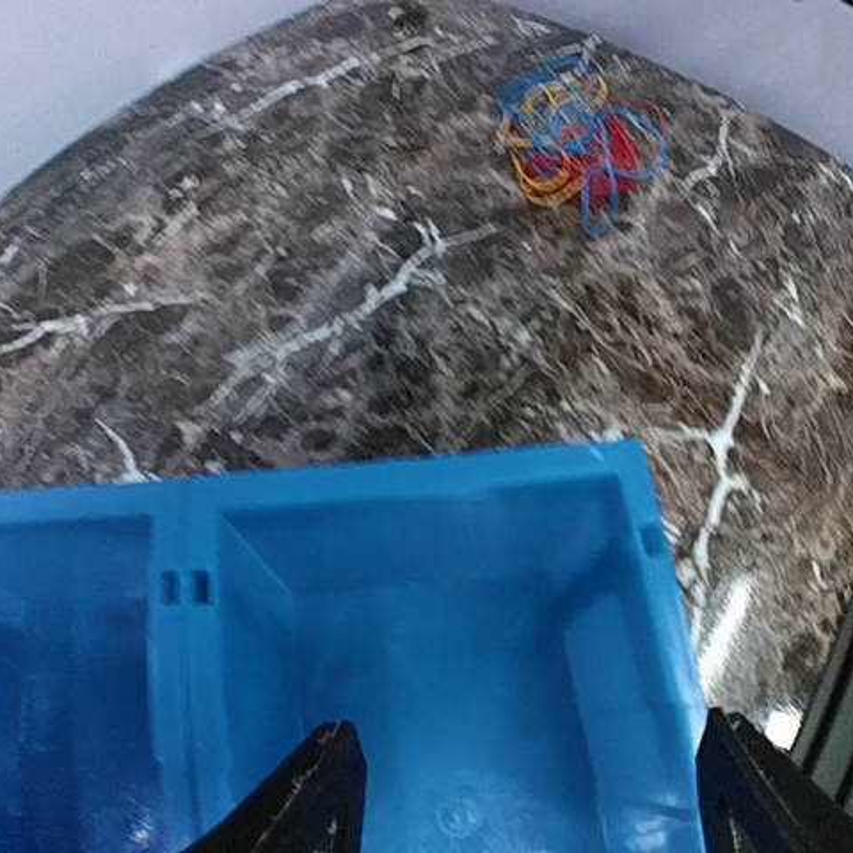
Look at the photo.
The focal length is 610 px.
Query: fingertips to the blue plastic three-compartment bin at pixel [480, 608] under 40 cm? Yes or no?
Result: Yes.
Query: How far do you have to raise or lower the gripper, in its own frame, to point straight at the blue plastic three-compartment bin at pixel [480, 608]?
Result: Down by 10.2 cm.
